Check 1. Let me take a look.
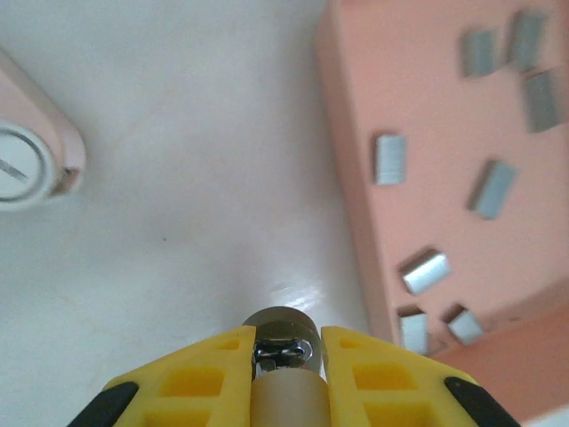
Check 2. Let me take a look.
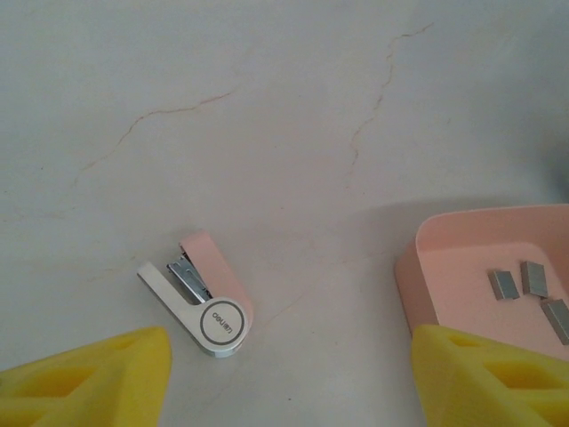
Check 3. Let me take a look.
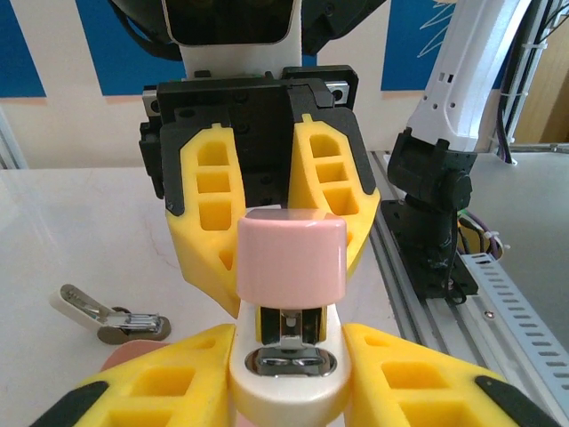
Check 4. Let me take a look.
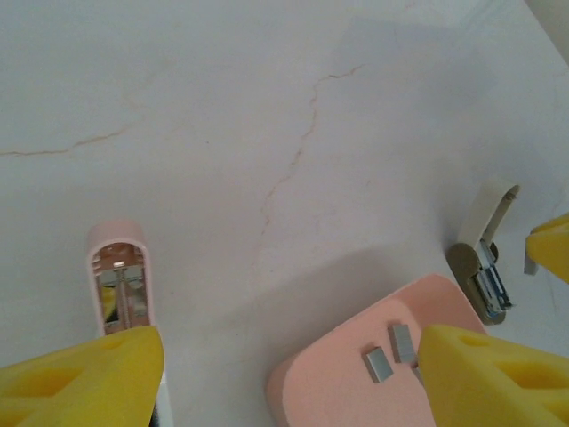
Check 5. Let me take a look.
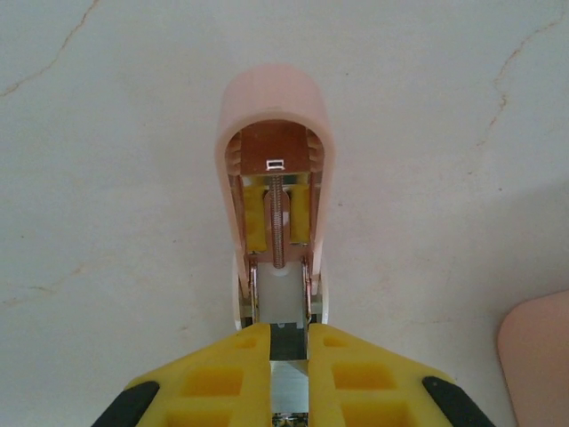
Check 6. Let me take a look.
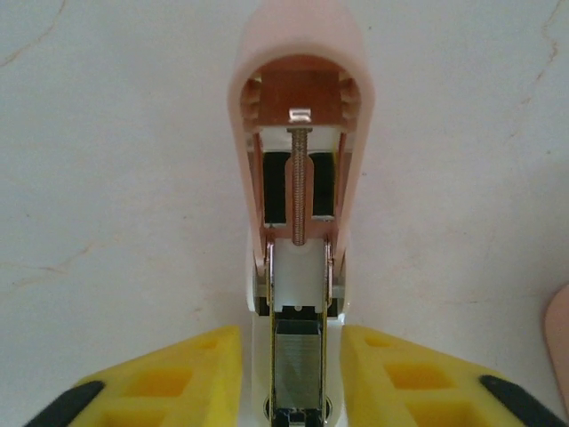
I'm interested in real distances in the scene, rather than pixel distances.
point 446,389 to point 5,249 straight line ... 13.5 cm
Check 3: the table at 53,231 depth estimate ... 51.3 cm
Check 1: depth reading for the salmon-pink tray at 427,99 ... 15.0 cm
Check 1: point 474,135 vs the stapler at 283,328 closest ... the stapler at 283,328
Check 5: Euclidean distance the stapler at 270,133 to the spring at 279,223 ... 2.9 cm
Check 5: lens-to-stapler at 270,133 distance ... 6.8 cm
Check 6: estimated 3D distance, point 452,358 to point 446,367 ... 0.4 cm
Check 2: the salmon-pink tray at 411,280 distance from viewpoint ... 19.3 cm
